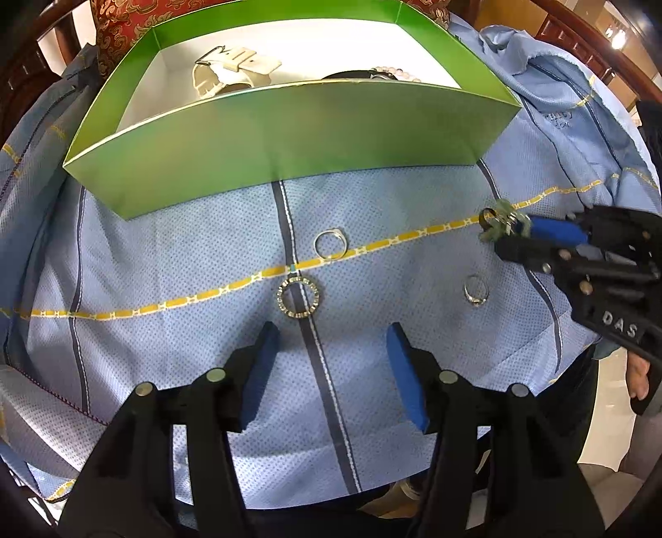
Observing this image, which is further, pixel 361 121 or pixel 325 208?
pixel 325 208

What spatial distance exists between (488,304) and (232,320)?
151 millimetres

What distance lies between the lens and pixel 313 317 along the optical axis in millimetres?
128

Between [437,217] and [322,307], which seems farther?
[437,217]

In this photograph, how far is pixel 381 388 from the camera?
0.117m

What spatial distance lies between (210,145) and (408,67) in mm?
225

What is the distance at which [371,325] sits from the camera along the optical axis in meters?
0.129

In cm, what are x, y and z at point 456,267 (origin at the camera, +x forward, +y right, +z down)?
(14.3, 7.7, 0.2)

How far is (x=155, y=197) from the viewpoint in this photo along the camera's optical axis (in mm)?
125

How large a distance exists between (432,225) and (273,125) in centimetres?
11.0

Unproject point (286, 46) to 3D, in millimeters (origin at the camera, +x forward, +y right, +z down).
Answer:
(198, -47, -236)

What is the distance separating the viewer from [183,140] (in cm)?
9.5

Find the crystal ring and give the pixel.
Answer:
[298, 296]

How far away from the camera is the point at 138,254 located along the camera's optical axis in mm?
128

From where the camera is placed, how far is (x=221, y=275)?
13.1 centimetres

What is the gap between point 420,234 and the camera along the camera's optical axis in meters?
0.149

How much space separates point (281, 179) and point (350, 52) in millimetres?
187
